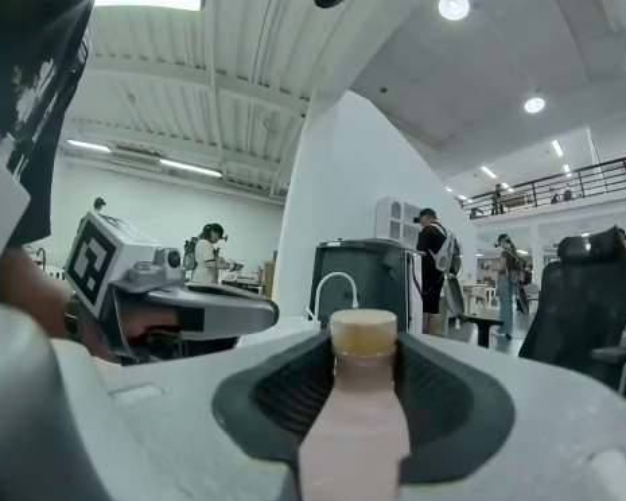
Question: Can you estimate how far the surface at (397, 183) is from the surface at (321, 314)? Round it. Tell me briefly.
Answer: Approximately 2.4 meters.

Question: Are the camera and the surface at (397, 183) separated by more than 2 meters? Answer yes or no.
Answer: yes

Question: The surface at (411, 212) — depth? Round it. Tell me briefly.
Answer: Somewhere near 2.6 meters.

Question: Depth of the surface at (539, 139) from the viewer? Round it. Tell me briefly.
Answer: 2.9 meters or so.

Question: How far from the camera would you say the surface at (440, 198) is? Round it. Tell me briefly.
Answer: 3.2 meters.

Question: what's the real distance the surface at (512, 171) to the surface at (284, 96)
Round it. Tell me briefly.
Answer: Approximately 7.7 meters.

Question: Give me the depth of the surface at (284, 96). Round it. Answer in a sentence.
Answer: The camera is 1.9 meters from the surface at (284, 96).

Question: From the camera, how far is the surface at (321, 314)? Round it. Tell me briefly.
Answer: 1.4 meters.

